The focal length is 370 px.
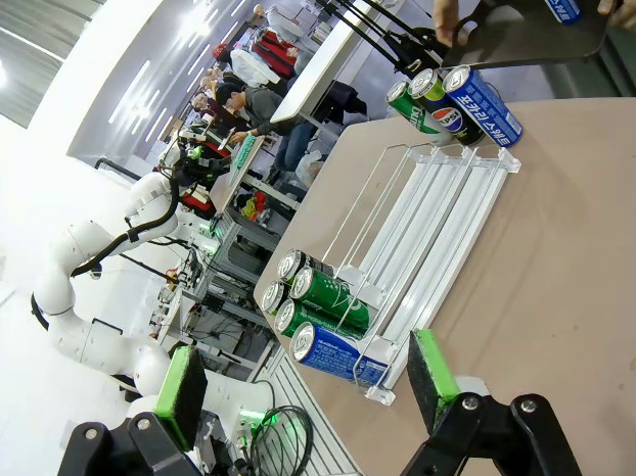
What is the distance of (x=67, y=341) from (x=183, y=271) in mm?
2033

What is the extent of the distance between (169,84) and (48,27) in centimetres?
180.5

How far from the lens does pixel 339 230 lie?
2.651 feet

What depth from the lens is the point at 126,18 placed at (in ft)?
10.640

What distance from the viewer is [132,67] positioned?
3701mm

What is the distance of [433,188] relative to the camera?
0.594 metres

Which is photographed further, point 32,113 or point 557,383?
point 32,113

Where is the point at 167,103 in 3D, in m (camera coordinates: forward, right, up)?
(4.328, -1.942, 1.741)

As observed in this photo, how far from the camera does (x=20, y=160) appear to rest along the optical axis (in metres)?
3.038

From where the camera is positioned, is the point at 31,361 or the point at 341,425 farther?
the point at 31,361

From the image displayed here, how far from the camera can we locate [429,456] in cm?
7.8

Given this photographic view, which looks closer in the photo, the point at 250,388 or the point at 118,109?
the point at 250,388

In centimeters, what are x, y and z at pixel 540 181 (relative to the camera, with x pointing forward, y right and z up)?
(41.4, 28.4, 7.4)

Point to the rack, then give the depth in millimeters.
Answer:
[444,219], 537 millimeters

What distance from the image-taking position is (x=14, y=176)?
118.97 inches

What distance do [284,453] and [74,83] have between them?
412.8 centimetres

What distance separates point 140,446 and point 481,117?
51.9 centimetres

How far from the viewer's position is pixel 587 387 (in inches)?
10.12
